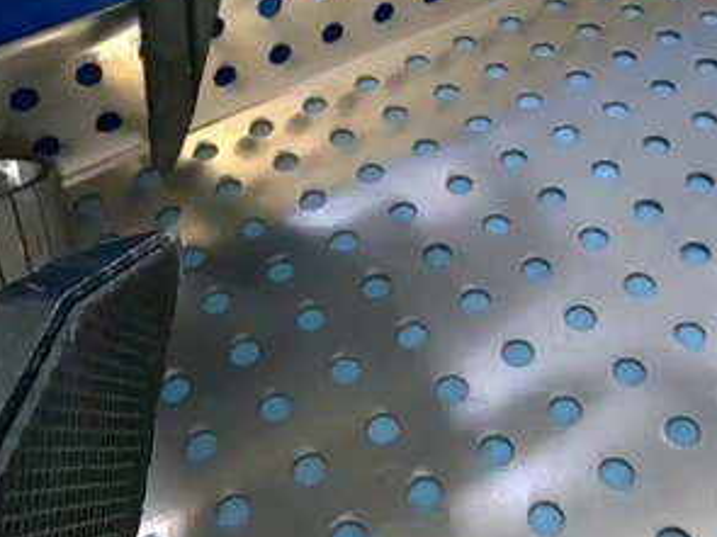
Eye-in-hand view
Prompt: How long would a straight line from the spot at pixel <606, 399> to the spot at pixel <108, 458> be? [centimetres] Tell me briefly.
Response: The distance is about 11.8 cm.

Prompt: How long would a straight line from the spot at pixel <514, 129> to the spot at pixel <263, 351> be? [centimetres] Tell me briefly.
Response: The distance is about 8.1 cm.

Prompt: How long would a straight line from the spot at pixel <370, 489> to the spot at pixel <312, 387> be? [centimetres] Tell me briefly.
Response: The distance is about 2.4 cm.

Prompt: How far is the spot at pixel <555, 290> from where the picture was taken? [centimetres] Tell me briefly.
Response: 19.6 cm from the camera.

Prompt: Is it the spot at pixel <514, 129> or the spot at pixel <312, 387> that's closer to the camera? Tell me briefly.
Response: The spot at pixel <312, 387> is nearer the lens.

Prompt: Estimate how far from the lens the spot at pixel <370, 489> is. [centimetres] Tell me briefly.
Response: The depth is 17.2 cm.

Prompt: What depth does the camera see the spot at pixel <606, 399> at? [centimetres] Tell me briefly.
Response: Roughly 17.9 cm.

